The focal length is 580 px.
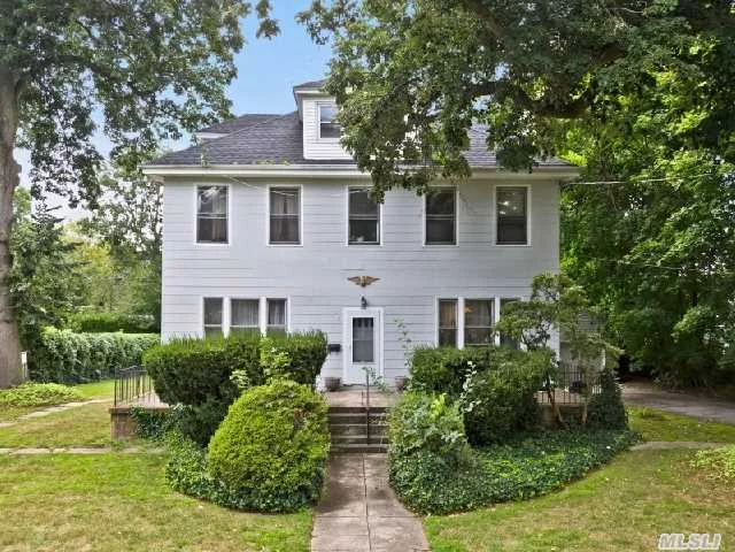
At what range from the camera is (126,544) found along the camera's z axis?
5.98 metres

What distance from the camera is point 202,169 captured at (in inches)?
522

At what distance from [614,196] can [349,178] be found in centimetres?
1015

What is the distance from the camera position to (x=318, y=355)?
9859 millimetres

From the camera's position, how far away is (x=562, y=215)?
20.7 metres

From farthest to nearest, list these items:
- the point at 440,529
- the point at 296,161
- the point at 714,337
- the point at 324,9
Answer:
the point at 714,337
the point at 296,161
the point at 324,9
the point at 440,529

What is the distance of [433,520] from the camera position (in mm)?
7008

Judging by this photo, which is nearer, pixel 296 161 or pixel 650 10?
pixel 650 10

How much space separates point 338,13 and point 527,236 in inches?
254

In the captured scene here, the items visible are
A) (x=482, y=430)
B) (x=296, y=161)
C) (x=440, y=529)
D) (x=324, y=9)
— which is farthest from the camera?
(x=296, y=161)

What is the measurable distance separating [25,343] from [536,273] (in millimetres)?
15962

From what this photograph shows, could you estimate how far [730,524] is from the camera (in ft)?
21.8

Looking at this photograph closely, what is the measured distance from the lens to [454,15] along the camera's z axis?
9297 mm

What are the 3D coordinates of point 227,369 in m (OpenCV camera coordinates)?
(-2.25, 1.51, 9.41)

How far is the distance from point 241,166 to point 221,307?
3294 mm

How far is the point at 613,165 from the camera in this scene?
18.8 metres

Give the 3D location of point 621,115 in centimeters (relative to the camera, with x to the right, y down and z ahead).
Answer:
(476, -300, 1093)

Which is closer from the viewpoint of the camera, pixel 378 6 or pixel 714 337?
pixel 378 6

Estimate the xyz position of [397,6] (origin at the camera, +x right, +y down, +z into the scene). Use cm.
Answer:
(51, -454, 985)

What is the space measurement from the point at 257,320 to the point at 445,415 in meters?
6.62

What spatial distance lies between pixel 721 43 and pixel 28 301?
57.3 ft

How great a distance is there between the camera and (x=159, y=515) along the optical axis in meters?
6.78
